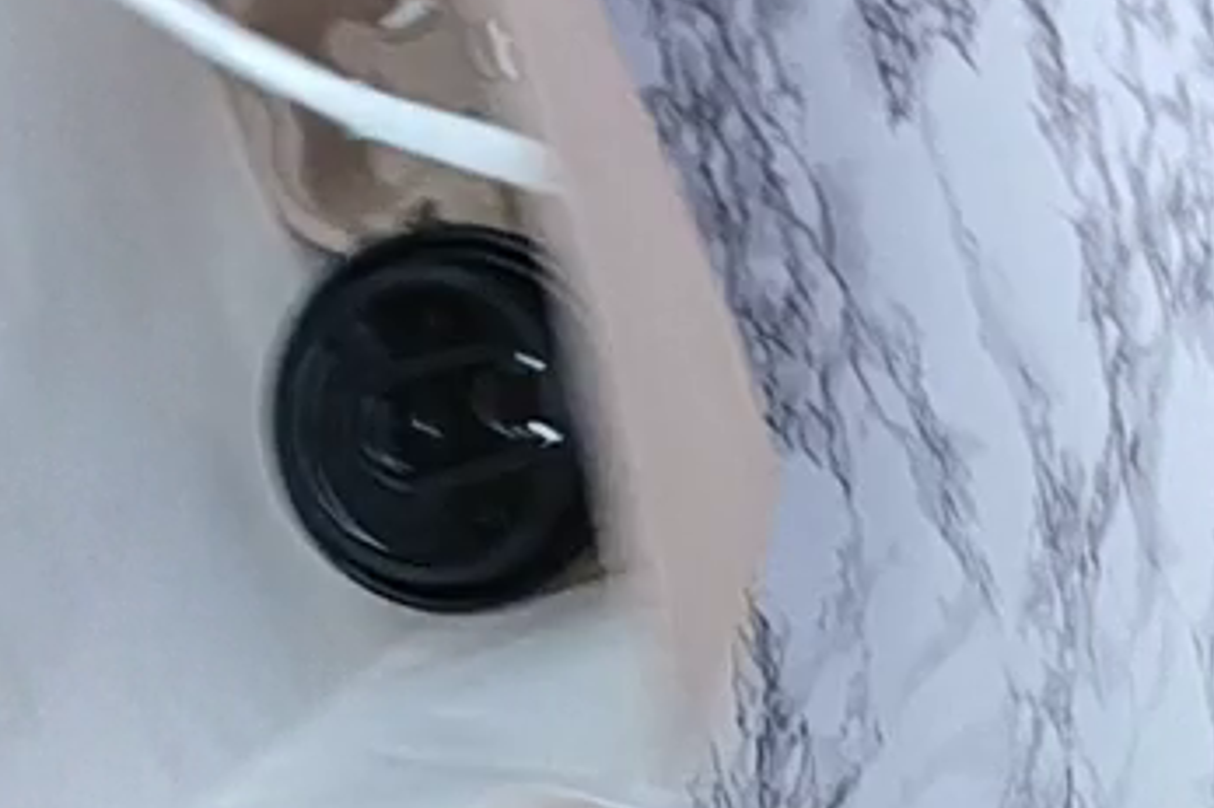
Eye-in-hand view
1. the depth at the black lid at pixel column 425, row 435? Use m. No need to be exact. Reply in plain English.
The black lid at pixel column 425, row 435 sits 0.27 m from the camera.
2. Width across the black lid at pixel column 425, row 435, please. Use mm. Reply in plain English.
To fit around the black lid at pixel column 425, row 435, the fingers should spread 67 mm.
